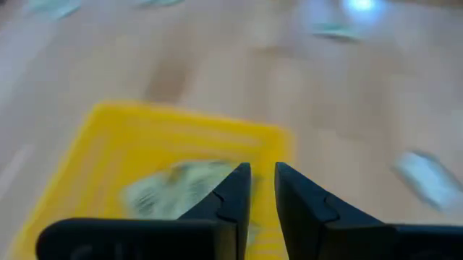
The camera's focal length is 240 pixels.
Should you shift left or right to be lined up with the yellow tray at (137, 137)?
left

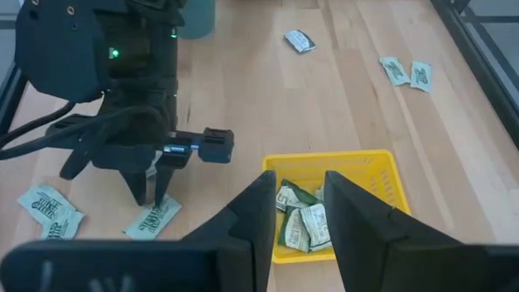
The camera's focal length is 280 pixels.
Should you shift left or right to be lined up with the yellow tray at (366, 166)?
right

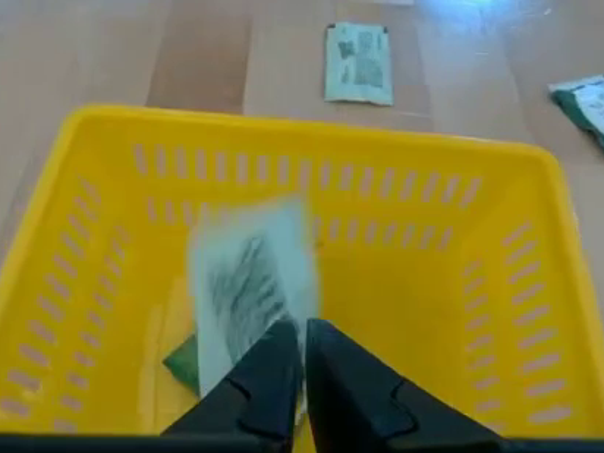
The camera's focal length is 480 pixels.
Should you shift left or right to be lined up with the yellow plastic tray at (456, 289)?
right

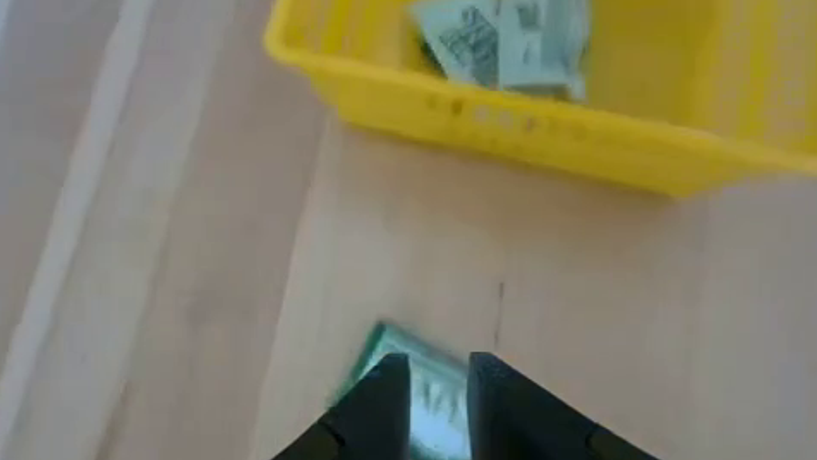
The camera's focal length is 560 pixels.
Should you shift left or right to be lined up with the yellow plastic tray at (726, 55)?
right

